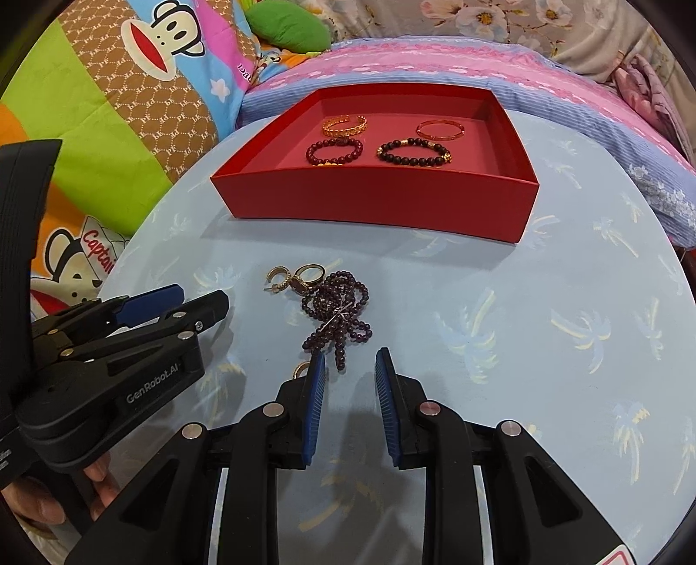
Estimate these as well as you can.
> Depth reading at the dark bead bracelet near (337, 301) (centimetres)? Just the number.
15.7
